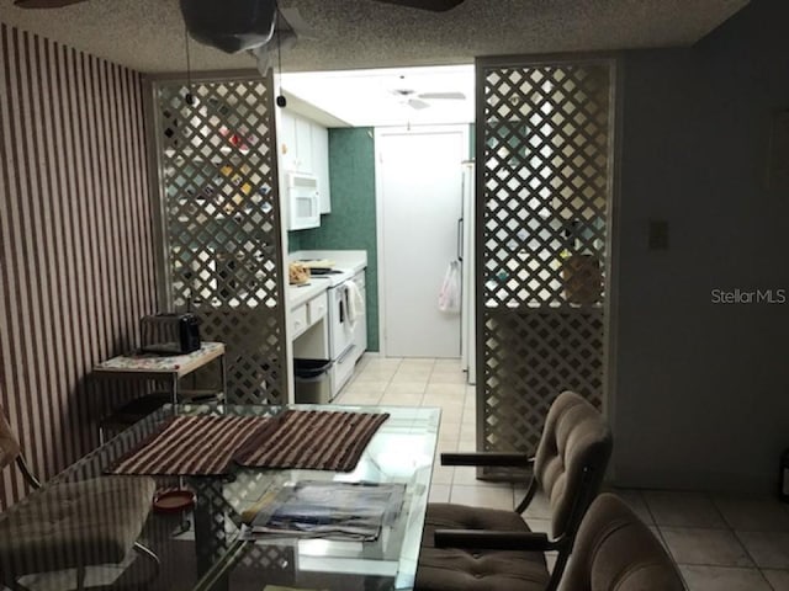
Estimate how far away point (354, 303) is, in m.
5.43
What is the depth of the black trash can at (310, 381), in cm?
445.3
